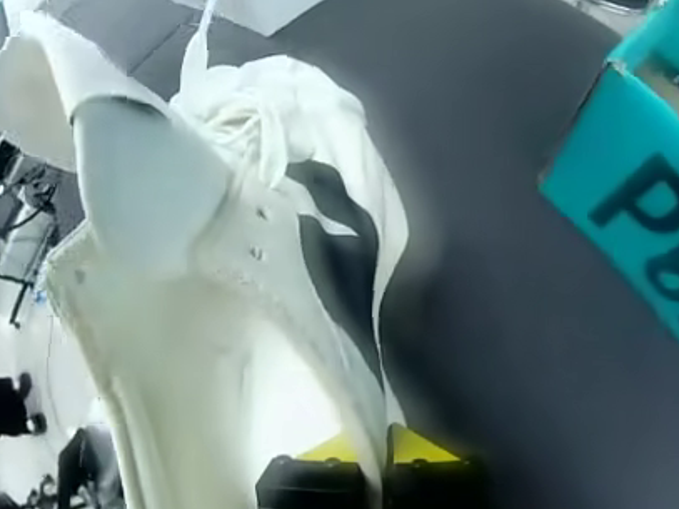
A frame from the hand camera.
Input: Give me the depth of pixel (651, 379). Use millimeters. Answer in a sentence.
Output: From the lens, pixel (651, 379) is about 196 millimeters away.
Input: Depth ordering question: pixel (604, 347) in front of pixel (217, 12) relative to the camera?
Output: Yes.
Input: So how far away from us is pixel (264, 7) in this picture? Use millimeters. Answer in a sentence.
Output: The depth of pixel (264, 7) is 349 millimeters.
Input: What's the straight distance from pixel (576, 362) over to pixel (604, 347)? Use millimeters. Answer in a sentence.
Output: The distance from pixel (576, 362) to pixel (604, 347) is 30 millimeters.
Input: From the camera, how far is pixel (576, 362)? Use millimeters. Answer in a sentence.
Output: Along the camera's viewing axis, pixel (576, 362) is 220 millimeters out.
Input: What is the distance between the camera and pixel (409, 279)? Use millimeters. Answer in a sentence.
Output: Along the camera's viewing axis, pixel (409, 279) is 270 millimeters out.
